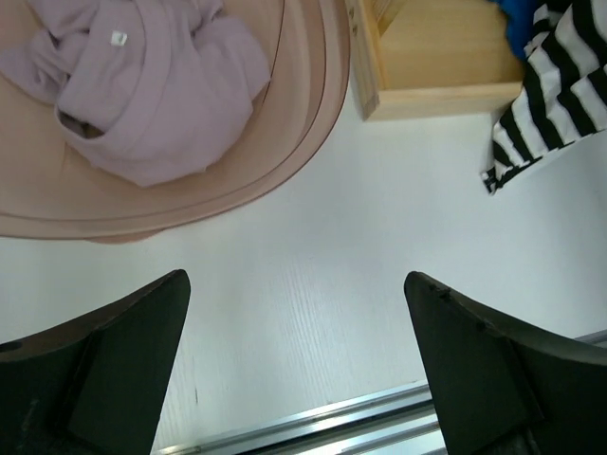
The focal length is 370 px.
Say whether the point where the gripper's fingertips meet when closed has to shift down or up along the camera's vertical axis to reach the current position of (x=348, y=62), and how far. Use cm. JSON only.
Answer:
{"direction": "up", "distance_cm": 17.7}

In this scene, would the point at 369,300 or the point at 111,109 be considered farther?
the point at 369,300

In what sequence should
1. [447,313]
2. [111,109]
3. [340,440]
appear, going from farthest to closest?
[340,440], [111,109], [447,313]

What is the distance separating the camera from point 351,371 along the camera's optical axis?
0.411 metres

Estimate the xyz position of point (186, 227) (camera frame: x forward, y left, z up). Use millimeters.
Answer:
(398, 128, 3)

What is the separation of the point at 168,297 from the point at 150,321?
1.5 cm

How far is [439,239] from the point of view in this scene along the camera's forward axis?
0.457 metres

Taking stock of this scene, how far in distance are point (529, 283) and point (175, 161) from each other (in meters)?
0.455

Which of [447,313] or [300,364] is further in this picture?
[300,364]

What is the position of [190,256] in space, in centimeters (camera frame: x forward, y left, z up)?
(39.4, 12.2, -2.7)

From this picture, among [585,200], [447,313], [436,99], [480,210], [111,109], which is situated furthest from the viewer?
[585,200]

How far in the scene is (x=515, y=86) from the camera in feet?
1.491

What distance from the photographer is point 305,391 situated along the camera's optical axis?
0.398 m

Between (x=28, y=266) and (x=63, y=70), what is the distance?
19.5 centimetres

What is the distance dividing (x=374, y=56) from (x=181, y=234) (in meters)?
0.293

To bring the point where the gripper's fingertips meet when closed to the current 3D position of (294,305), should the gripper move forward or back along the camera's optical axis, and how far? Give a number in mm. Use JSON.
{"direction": "forward", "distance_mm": 259}

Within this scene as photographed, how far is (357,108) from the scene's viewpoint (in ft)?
1.511

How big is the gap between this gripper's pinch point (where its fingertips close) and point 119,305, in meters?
0.068

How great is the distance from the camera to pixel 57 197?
0.364 metres

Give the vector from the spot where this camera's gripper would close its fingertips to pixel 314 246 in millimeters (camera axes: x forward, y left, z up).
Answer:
(274, -13, 1)

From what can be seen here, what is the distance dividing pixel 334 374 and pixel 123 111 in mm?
346

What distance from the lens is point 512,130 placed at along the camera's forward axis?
0.488 metres

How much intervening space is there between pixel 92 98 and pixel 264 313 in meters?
0.272

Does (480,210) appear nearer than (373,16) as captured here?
No

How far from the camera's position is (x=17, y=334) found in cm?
35.1

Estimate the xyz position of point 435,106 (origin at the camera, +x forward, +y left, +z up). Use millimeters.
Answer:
(450, -160, 152)

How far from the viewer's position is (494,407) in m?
0.082
